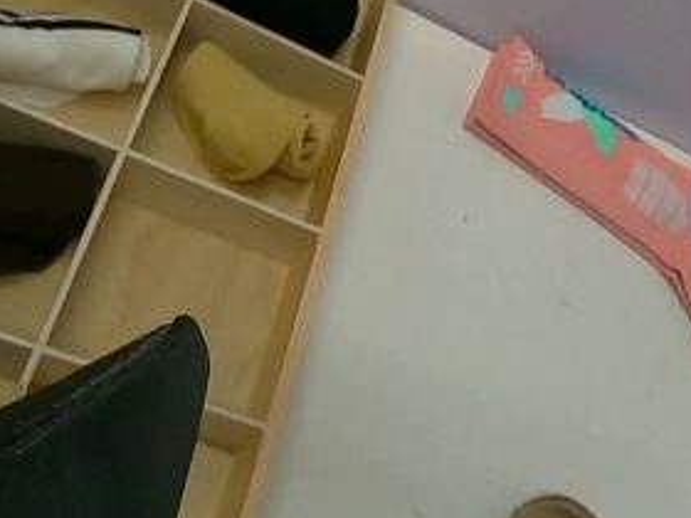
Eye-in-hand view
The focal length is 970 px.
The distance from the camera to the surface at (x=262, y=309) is 550 mm.
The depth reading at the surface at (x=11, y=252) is 491 mm.
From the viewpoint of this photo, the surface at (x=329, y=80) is 586 mm away.
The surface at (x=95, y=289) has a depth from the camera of 518 mm.
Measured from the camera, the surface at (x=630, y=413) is 624 mm away.
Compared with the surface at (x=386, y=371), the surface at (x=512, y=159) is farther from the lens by 102 mm.
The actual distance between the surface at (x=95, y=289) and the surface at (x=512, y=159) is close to 298 mm.
